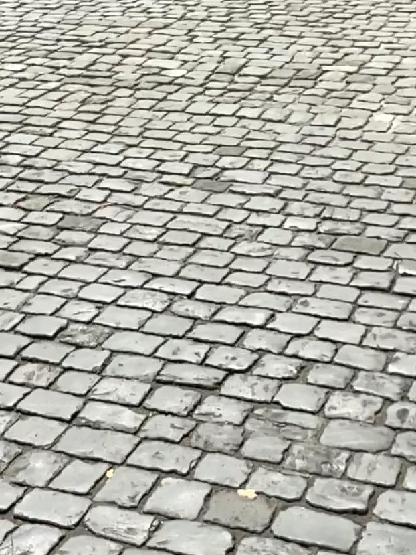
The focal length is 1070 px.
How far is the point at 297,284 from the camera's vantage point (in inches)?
134

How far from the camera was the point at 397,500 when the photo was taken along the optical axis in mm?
2409

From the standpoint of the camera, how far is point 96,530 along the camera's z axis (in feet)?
7.73

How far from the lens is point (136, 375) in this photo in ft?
9.70

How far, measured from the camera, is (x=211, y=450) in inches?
103

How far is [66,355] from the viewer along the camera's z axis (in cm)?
308

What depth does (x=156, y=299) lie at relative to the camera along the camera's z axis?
11.0 feet

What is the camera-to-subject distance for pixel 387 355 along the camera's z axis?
2.99 m

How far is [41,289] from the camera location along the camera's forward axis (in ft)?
11.4
